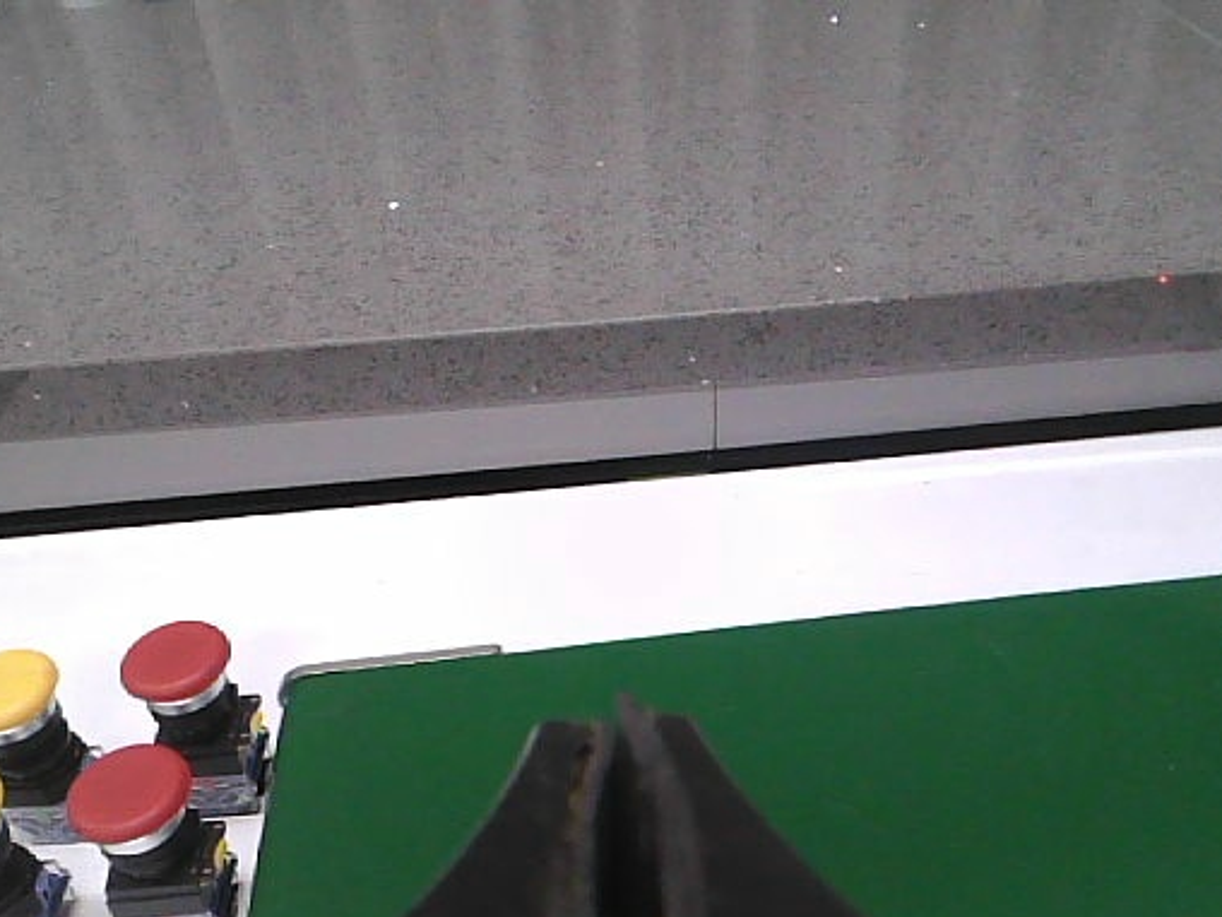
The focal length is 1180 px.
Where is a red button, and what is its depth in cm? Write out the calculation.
Pixel: (179, 660)
Endpoints: (123, 661), (227, 661)
Apparent size = 227 - 123 = 104 px
Physical size ≈ 3.7 cm
Distance from the camera = focal length * physical size / apparent size = 1180 * 3.7 / 104 = 42.0 cm
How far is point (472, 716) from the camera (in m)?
0.40
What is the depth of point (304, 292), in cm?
59.4
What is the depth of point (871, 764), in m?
0.38
